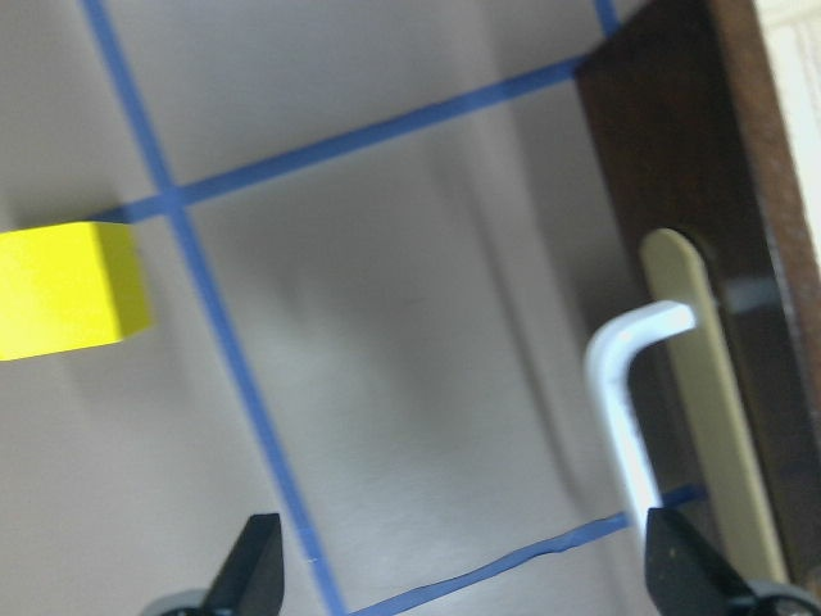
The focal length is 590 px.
- What tool-frame translation puts the tip on the block @ (72, 289)?
[A] 15.2 centimetres to the right, 5.6 centimetres down, 8.7 centimetres forward [B] 15.2 centimetres to the left, 5.6 centimetres up, 8.7 centimetres forward [C] 15.2 centimetres to the left, 5.6 centimetres down, 8.7 centimetres forward [D] 15.2 centimetres to the right, 5.6 centimetres up, 8.7 centimetres forward
- [B] 15.2 centimetres to the left, 5.6 centimetres up, 8.7 centimetres forward
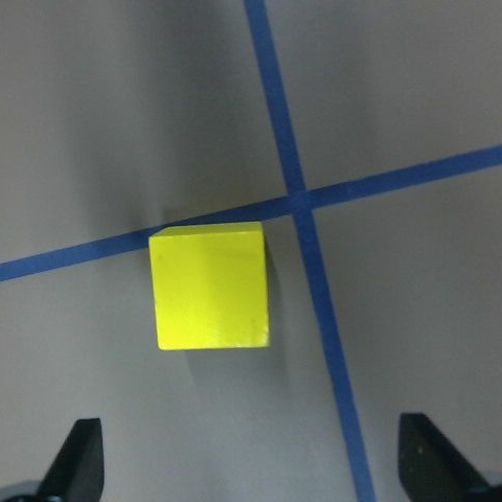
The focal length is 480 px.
- What tool-frame translation puts the tip on the block @ (208, 267)?
[A] 1.3 centimetres to the left, 4.6 centimetres down, 5.4 centimetres forward [B] 1.3 centimetres to the left, 4.6 centimetres up, 5.4 centimetres forward
- [B] 1.3 centimetres to the left, 4.6 centimetres up, 5.4 centimetres forward
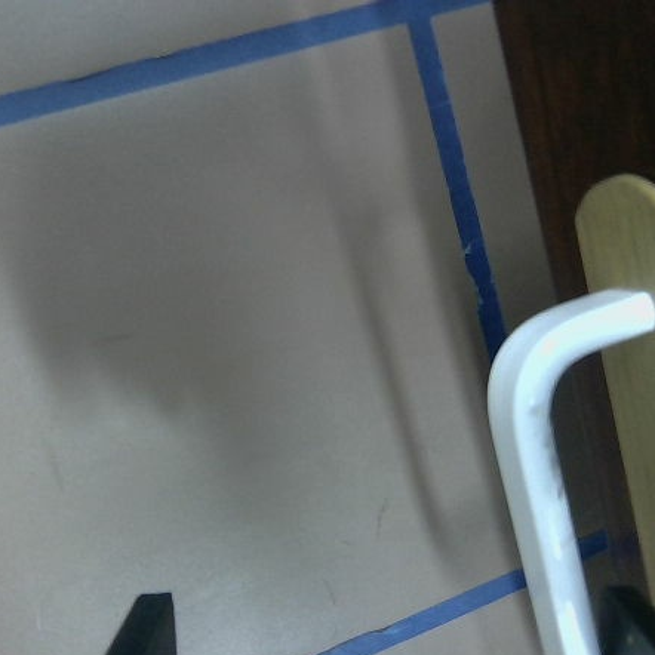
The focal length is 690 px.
- What tool-frame translation puts the tip on the white handle @ (600, 319)?
[A] 5.3 centimetres to the left, 6.6 centimetres down, 1.1 centimetres forward [B] 5.3 centimetres to the left, 6.6 centimetres up, 1.1 centimetres forward [C] 5.3 centimetres to the right, 6.6 centimetres down, 1.1 centimetres forward [D] 5.3 centimetres to the right, 6.6 centimetres up, 1.1 centimetres forward
- [D] 5.3 centimetres to the right, 6.6 centimetres up, 1.1 centimetres forward
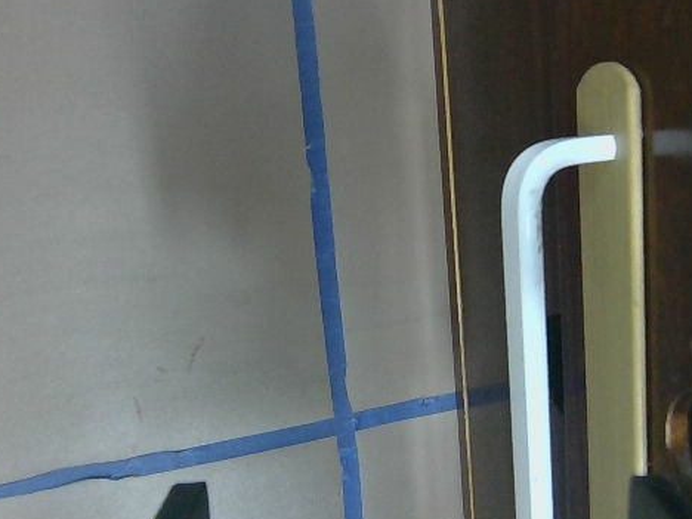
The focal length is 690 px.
- What tool-frame translation puts the tip on the white handle @ (537, 164)?
[A] 3.7 centimetres to the left, 7.7 centimetres up, 4.3 centimetres forward [B] 3.7 centimetres to the right, 7.7 centimetres up, 4.3 centimetres forward [C] 3.7 centimetres to the left, 7.7 centimetres down, 4.3 centimetres forward [D] 3.7 centimetres to the right, 7.7 centimetres down, 4.3 centimetres forward
- [B] 3.7 centimetres to the right, 7.7 centimetres up, 4.3 centimetres forward
